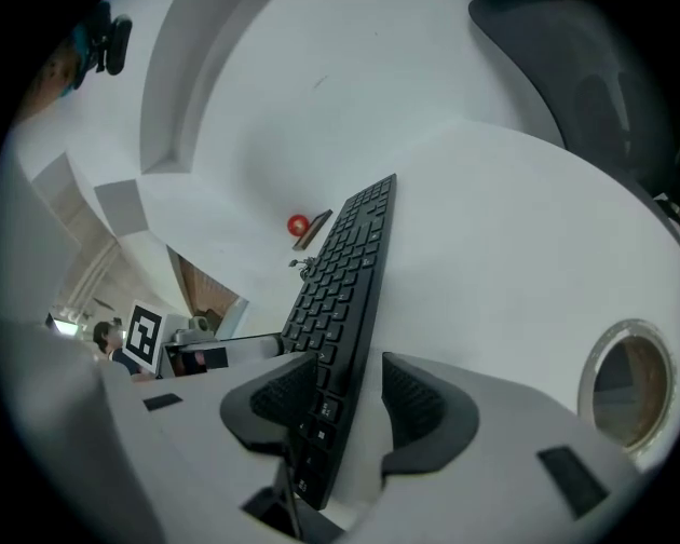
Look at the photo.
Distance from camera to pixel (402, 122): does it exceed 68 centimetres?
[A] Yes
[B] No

[B]

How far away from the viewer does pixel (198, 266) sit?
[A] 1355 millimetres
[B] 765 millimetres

[B]

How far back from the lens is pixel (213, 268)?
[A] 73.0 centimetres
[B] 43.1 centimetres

[A]

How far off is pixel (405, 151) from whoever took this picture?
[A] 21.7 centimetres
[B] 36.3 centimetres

[B]

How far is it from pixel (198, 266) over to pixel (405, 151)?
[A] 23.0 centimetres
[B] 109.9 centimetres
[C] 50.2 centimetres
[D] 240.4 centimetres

[B]

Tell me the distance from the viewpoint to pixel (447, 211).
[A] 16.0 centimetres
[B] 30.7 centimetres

[A]

